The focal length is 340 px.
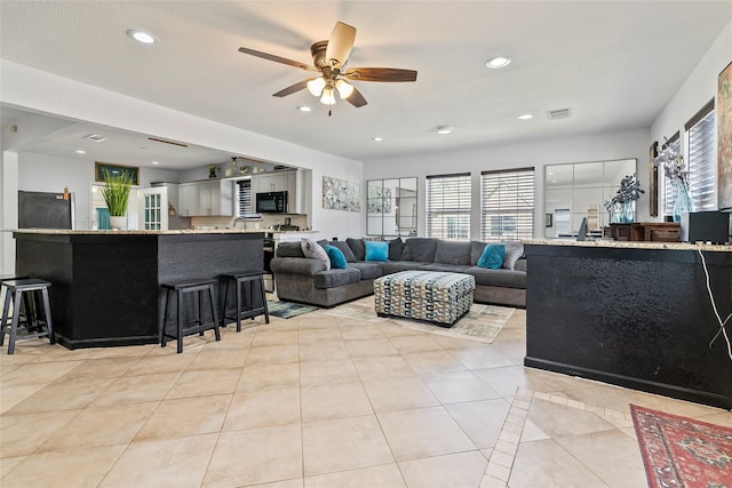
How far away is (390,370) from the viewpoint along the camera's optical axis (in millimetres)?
2570

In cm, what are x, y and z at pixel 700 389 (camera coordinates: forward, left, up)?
(210, -207, -90)

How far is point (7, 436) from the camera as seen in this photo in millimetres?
1734

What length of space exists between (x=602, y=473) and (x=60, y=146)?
822 centimetres

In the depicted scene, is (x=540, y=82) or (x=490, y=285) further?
(x=490, y=285)

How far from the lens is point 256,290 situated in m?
4.04

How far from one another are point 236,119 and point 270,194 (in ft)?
7.62

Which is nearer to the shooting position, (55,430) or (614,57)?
(55,430)

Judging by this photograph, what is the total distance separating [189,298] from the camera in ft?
11.1

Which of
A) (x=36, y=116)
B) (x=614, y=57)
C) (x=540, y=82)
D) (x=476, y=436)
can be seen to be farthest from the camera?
(x=36, y=116)

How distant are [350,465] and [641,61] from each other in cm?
382

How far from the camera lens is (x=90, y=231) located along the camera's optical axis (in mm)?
2998

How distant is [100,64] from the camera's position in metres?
3.05

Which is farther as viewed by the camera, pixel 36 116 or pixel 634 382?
pixel 36 116

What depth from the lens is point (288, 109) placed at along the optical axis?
4.20 meters

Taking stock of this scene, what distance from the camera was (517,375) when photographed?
2.49 m

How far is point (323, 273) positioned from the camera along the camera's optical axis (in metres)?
4.52

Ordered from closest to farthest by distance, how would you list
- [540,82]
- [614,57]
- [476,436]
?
[476,436] < [614,57] < [540,82]

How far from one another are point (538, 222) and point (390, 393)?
4.68m

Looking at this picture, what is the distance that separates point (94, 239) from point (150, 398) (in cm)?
170

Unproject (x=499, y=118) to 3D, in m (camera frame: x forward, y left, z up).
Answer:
(4.50, -1.76, 1.67)

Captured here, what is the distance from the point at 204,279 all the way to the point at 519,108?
410 cm

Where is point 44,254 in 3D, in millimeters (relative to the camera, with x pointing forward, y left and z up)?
(3406, 3229, -103)
